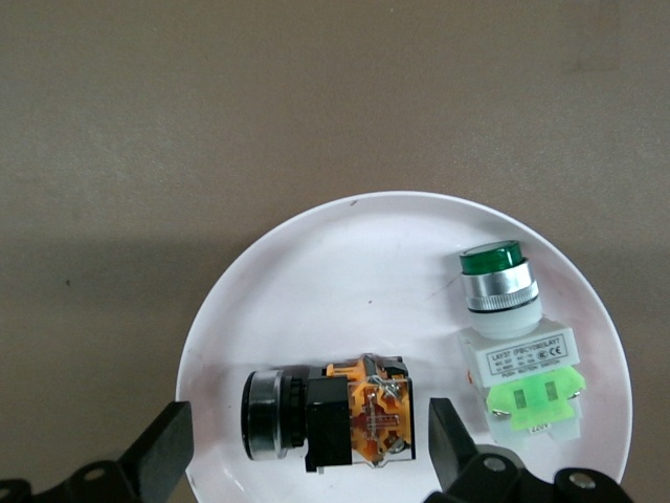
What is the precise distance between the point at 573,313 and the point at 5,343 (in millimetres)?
255

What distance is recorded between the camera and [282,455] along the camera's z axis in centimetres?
16.1

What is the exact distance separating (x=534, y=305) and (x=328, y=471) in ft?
0.386

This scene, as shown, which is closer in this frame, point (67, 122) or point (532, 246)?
point (532, 246)

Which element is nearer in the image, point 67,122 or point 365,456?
point 365,456

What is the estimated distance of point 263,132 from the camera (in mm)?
177

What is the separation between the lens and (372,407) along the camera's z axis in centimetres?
15.8

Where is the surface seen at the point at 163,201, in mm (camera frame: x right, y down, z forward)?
(-78, -24, 181)

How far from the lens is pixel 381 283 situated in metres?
0.177

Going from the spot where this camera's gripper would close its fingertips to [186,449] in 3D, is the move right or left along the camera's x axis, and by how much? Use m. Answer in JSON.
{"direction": "left", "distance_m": 0.045}

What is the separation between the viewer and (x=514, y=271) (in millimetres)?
150

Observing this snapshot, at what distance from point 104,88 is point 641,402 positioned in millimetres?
277

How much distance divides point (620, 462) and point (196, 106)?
231mm

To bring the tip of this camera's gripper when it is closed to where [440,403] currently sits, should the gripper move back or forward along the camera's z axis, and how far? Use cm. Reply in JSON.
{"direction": "back", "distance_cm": 2.0}

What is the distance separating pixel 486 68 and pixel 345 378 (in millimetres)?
142

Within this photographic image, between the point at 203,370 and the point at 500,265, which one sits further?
the point at 203,370

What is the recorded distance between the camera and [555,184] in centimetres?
17.3

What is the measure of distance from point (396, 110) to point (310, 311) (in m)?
0.095

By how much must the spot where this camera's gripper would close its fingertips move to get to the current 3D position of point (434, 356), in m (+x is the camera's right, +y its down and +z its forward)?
(0.053, -0.018, 0.015)

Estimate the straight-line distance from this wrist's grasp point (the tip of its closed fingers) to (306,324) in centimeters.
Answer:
3.6

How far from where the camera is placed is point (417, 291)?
0.177 m

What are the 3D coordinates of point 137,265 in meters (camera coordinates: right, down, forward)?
(-0.092, 0.004, 0.184)

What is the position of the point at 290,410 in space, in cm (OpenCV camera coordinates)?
(-1.9, 6.1, 15.9)

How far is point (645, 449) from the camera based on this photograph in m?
0.181

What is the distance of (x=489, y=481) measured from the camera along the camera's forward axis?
0.098 metres
